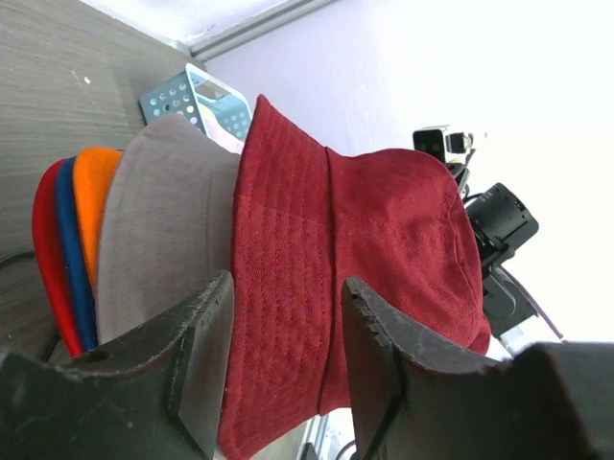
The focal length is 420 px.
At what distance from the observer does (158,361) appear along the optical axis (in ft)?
0.223

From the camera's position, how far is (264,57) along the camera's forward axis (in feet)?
2.641

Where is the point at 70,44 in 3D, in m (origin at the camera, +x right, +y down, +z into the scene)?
(-0.257, -0.201, 0.437)

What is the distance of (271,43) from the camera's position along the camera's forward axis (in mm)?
798

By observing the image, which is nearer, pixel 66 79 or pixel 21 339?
pixel 21 339

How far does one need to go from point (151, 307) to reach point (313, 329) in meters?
0.072

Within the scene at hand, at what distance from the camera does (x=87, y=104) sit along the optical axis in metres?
0.433

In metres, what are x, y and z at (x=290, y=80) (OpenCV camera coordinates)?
(-0.033, -0.291, 0.805)

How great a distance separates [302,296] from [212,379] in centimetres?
7.9

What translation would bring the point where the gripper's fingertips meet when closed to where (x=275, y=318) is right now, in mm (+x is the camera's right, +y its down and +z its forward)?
(-5, 19, 25)

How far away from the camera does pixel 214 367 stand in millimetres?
109

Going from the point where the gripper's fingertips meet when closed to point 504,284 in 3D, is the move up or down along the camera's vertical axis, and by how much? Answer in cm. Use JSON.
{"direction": "down", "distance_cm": 4.3}

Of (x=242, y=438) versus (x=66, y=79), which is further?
(x=66, y=79)

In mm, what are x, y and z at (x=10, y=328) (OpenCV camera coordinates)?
(-208, 69, 279)

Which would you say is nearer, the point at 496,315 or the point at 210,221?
the point at 210,221

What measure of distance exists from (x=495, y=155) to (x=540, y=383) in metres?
0.814

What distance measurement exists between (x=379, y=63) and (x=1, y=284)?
27.38 inches

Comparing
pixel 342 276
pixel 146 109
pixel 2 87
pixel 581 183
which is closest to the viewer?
pixel 342 276

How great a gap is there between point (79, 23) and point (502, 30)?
66.7 centimetres

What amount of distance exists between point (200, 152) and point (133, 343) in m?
0.174

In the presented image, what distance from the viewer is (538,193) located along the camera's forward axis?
2.515 feet

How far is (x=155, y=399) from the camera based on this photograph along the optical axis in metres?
0.064

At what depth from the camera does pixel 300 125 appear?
2.683 ft

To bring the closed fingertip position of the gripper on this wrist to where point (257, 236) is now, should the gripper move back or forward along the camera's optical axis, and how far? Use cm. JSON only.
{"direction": "forward", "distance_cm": 2.6}

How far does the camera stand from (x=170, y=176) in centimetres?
21.6

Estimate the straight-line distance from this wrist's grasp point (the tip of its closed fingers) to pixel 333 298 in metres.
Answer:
0.048

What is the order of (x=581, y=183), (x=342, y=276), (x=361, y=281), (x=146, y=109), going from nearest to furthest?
1. (x=361, y=281)
2. (x=342, y=276)
3. (x=146, y=109)
4. (x=581, y=183)
